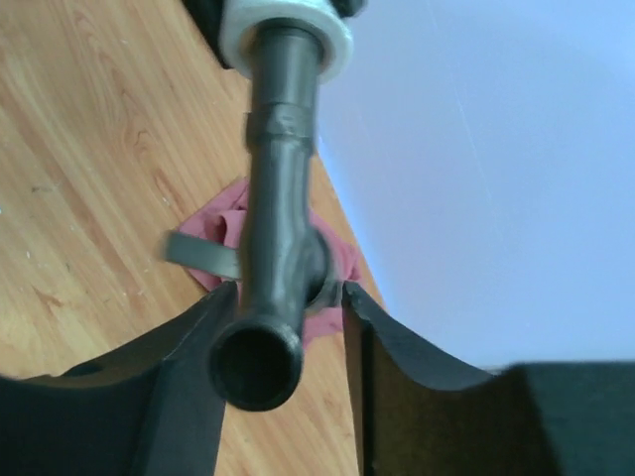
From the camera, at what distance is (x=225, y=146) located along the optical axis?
1.696ft

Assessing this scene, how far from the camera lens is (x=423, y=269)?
774 mm

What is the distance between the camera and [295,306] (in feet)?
0.33

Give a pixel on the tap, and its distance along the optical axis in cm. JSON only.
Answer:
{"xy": [280, 198], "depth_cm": 10.5}

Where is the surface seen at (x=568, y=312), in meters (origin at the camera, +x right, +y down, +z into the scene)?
(0.417, 0.125, 0.717)

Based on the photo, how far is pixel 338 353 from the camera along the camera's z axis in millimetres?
639

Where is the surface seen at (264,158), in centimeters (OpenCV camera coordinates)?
(-1.4, -2.0, 10.9)

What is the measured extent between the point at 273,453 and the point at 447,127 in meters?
0.51

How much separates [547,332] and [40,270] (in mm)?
759

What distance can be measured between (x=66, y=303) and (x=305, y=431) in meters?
0.34

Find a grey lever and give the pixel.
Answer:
(199, 254)

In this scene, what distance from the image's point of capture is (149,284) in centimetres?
38.3

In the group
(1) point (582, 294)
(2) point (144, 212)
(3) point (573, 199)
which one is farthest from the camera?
(1) point (582, 294)

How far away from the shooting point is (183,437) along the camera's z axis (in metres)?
0.08

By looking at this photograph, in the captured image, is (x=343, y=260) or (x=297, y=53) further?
(x=343, y=260)

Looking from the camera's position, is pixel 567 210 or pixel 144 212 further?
pixel 567 210

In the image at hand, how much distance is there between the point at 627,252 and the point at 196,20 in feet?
2.37

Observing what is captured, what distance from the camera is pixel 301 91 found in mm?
114

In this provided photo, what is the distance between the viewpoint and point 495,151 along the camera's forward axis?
0.64 metres

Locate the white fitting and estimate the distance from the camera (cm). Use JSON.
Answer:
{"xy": [287, 22], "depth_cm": 11.3}
